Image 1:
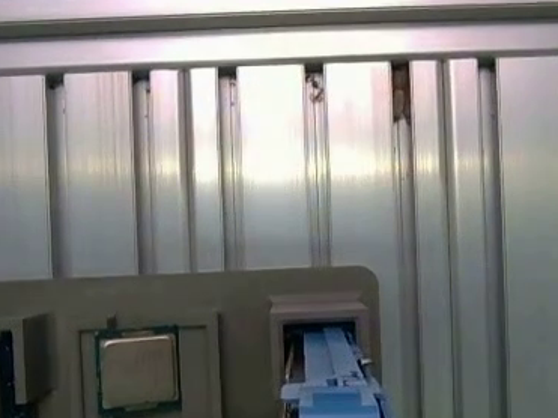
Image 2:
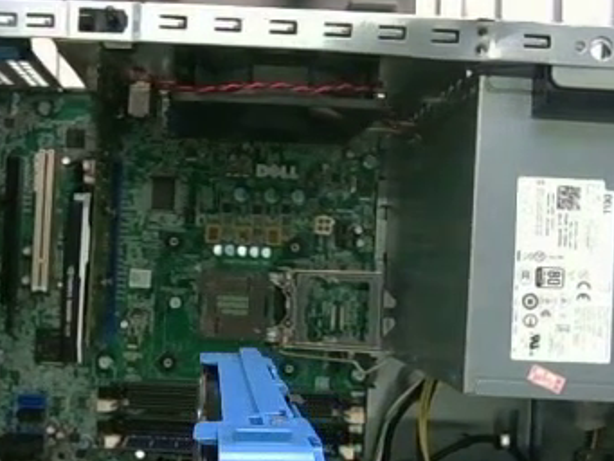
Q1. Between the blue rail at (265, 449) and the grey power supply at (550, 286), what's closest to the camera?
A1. the blue rail

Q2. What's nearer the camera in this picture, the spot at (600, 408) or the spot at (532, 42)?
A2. the spot at (532, 42)

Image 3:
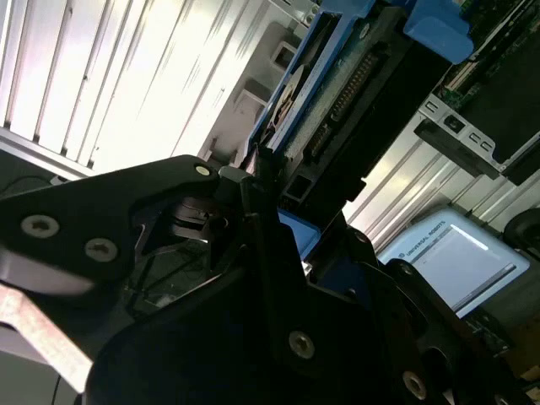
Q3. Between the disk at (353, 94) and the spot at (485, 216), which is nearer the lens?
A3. the disk at (353, 94)

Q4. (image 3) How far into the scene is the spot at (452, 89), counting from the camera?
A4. 42.1 cm

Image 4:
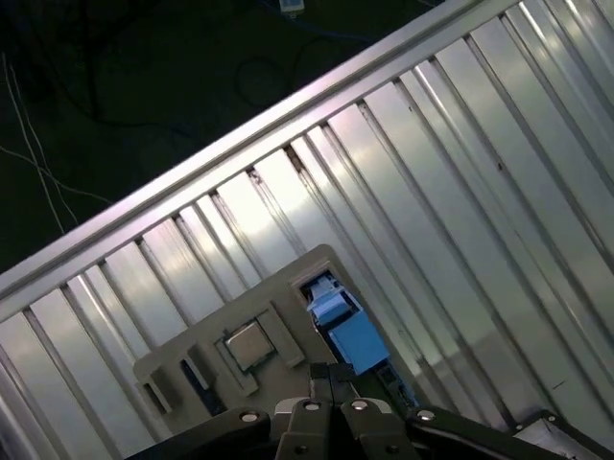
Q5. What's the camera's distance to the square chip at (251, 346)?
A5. 32.8 cm

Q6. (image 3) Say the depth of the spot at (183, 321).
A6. 6.6 cm

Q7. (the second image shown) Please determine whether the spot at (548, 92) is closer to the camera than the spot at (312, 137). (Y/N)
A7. Y

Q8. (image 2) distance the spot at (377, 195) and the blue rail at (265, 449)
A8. 33.0 cm

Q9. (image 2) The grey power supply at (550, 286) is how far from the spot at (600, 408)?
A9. 9.5 cm

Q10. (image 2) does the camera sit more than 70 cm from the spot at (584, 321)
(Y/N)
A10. N

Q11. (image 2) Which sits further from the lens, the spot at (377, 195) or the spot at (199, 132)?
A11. the spot at (377, 195)

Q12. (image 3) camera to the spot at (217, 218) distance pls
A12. 11.0 cm

